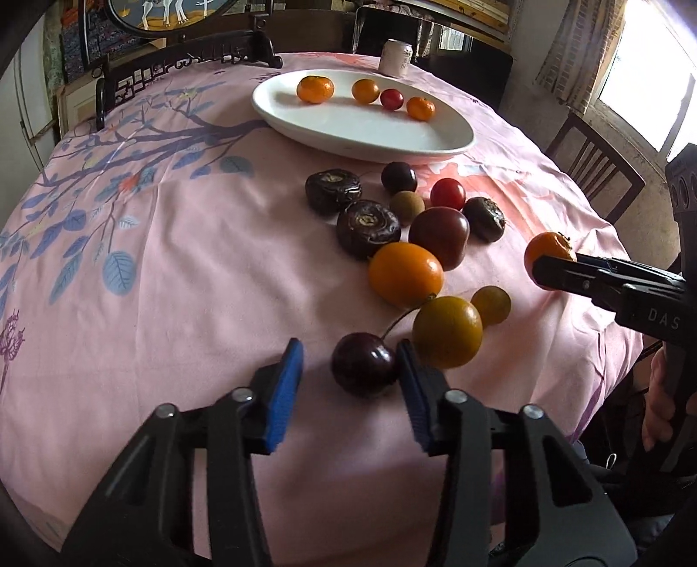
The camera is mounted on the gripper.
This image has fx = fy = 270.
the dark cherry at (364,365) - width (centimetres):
3
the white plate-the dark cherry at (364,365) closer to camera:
dark cherry
